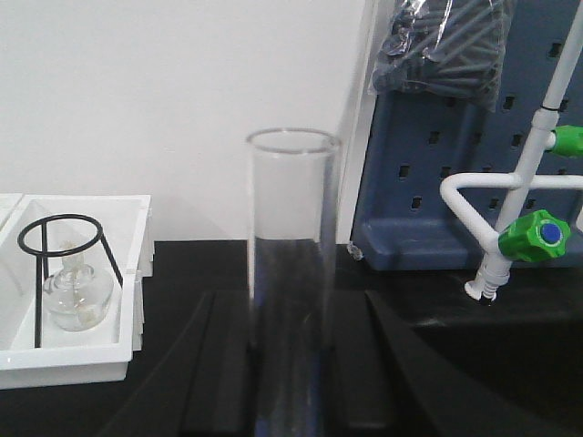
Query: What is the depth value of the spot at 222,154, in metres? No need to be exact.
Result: 0.67 metres.
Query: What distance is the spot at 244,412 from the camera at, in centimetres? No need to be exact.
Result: 8 centimetres.
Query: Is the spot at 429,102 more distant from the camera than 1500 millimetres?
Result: Nope.
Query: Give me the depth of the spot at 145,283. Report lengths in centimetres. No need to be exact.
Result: 62 centimetres.
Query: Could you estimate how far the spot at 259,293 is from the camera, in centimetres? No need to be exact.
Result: 9 centimetres.
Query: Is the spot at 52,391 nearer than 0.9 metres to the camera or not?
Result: Yep.
